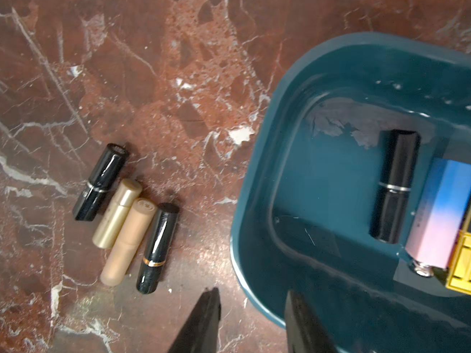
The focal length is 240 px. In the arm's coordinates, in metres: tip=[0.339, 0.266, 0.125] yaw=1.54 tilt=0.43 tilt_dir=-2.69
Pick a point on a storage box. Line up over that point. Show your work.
Storage box: pixel (286, 95)
Where the gripper would land: (280, 215)
Error right in the image ≈ 0.008 m
Error up in the image ≈ 0.082 m
Image right, in the arm's axes = (cos(yaw), sin(yaw)) = (cos(1.54), sin(1.54)) = (0.031, 1.000)
Image up, in the arm's axes = (-sin(yaw), cos(yaw)) = (-1.000, 0.031)
Move = error right × image right + error up × image up = 0.008 × (0.031, 1.000) + 0.082 × (-1.000, 0.031) = (-0.082, 0.011) m
Goal = tip + move = (0.339, 0.266) + (-0.082, 0.011) = (0.257, 0.277) m
Length of the move = √((-0.082)² + 0.011²) = 0.083 m
Lined up before the move (within 0.02 m)? 0.083 ≥ 0.02, so no
